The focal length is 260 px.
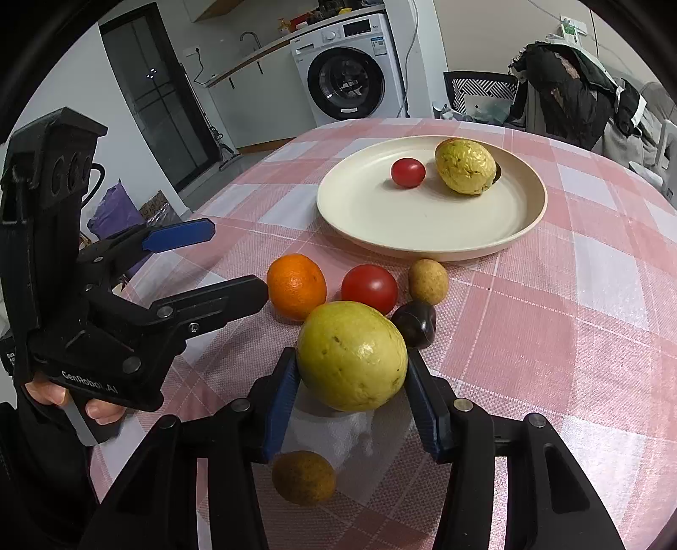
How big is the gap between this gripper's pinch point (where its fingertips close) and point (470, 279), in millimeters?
92

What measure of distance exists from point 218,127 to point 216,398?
9.119 feet

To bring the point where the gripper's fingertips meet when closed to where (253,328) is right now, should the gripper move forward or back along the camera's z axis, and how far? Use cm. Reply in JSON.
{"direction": "forward", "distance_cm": 4.3}

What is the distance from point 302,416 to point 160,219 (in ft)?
5.679

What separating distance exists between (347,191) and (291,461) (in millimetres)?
225

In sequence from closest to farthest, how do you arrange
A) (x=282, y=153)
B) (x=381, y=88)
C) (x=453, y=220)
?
(x=453, y=220)
(x=282, y=153)
(x=381, y=88)

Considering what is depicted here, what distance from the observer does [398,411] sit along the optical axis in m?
0.117

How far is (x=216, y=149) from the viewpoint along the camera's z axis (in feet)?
6.825

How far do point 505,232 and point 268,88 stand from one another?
6.974ft

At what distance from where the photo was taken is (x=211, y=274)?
229mm

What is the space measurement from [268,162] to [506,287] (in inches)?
16.23

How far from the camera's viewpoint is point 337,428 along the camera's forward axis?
119 mm

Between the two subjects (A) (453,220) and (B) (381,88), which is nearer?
(A) (453,220)

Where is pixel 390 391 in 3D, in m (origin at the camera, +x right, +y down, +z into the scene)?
(0.016, 0.040, 0.098)

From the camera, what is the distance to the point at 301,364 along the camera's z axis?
102 millimetres

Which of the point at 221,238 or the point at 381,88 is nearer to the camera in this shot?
the point at 221,238

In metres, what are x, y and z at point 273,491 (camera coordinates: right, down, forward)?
(-0.040, 0.104, 0.101)

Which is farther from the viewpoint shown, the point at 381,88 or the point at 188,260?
the point at 381,88

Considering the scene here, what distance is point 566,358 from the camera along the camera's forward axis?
105mm

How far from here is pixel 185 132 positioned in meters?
1.733

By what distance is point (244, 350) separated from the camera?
0.162m

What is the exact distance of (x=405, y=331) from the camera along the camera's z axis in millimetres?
127

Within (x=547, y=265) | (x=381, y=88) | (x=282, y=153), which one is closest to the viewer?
(x=547, y=265)

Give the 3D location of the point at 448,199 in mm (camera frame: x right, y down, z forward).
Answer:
(86, -81, 205)

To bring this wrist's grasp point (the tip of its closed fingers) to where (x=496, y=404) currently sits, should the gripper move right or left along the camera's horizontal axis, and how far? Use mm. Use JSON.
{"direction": "right", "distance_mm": 71}

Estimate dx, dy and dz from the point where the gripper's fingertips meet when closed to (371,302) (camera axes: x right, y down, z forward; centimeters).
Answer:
(1.0, -3.1, 0.8)

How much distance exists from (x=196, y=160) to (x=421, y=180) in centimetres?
263.9
